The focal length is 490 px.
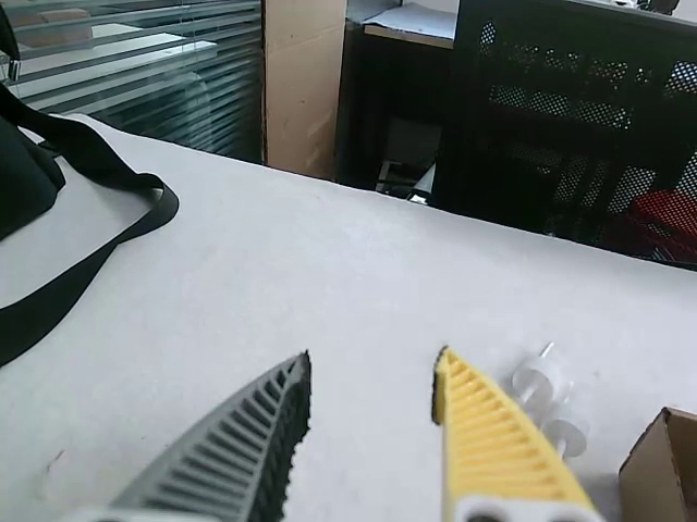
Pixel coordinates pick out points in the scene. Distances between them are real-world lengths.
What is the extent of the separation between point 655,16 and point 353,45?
1186 millimetres

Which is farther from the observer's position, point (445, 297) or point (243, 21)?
point (243, 21)

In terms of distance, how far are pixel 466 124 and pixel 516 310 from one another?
0.970 feet

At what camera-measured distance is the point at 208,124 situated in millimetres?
1007

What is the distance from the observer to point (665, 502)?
0.644ft

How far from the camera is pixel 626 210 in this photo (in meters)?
0.561

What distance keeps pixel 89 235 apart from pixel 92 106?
44.4cm

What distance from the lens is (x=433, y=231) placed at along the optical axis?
17.25 inches

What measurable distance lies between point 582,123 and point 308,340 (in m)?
0.391

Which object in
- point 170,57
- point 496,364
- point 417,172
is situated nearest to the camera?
point 496,364

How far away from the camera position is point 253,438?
3.68 inches

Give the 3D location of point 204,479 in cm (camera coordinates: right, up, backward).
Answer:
(-2.4, -3.6, -8.3)

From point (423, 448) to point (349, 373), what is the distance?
60 mm

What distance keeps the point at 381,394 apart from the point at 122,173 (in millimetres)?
309

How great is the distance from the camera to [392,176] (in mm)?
1919

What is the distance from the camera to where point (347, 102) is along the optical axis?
1.546 m

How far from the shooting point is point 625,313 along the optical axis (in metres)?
0.369

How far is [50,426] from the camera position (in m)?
0.236

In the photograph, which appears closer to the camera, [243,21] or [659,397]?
[659,397]

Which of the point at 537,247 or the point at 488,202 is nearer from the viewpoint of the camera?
the point at 537,247

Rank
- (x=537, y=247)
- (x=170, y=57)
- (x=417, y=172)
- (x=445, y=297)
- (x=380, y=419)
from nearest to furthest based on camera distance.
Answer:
1. (x=380, y=419)
2. (x=445, y=297)
3. (x=537, y=247)
4. (x=170, y=57)
5. (x=417, y=172)

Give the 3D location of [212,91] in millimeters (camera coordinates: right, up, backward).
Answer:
(-271, 341, -981)

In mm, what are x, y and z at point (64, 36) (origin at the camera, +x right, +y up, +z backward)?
(-374, 299, -647)
